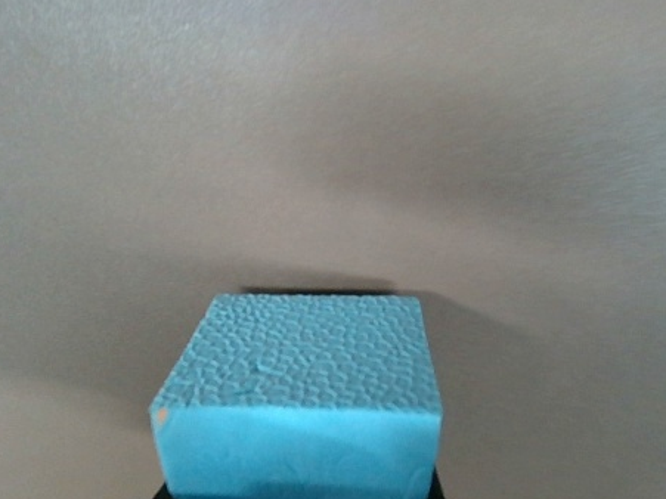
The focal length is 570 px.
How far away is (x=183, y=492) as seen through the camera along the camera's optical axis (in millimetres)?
119

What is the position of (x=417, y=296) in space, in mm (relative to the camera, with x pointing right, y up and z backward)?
(26, -15, -179)

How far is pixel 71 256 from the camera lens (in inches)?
7.23

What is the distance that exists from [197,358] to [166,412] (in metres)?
0.020

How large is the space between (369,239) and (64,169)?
0.095 meters

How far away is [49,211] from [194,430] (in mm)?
102

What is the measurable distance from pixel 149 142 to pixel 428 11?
88 millimetres

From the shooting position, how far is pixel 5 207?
18.1 centimetres

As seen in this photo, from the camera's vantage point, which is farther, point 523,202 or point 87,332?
point 87,332

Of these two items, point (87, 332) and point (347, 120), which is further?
point (87, 332)

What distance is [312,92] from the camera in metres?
0.165

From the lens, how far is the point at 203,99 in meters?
0.167

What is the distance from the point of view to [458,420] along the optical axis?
190mm

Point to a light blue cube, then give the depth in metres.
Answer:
(296, 421), 0.112 metres

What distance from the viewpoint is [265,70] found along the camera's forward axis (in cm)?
16.4

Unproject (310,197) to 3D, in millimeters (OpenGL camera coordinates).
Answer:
(-7, 15, -173)

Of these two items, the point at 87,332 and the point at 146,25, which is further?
the point at 87,332

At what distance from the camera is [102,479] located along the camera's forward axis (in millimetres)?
207
